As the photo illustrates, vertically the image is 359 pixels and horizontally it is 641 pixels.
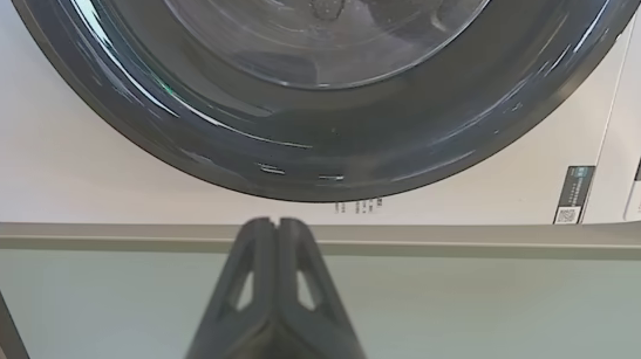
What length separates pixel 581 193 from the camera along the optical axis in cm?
53.0

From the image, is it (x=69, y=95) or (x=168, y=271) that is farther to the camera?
(x=168, y=271)

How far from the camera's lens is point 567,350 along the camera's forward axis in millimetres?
652

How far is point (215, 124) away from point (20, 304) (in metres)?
0.38

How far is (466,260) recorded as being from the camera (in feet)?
1.90

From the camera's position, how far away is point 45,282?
0.64 metres

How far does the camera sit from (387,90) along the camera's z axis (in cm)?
49.1

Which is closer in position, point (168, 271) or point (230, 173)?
point (230, 173)

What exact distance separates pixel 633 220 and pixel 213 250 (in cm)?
41.2

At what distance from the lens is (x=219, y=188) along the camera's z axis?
54.7cm

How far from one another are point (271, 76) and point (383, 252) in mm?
212

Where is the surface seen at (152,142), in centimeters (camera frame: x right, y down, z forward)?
(-14.2, -3.2, 48.3)

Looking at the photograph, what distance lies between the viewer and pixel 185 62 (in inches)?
18.28

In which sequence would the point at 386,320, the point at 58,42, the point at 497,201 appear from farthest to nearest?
the point at 386,320 > the point at 497,201 > the point at 58,42

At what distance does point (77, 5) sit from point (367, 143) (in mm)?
252

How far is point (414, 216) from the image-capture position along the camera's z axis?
1.786ft

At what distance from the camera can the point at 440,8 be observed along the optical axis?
0.46 m

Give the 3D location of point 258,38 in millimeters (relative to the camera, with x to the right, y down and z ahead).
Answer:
(-52, -118, 475)

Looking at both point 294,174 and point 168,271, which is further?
point 168,271

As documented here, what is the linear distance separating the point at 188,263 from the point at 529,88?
0.38m

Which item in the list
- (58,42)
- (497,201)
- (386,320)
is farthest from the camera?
(386,320)

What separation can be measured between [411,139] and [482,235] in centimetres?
15.2

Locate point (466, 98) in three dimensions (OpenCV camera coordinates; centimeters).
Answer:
(11.8, -6.6, 47.2)
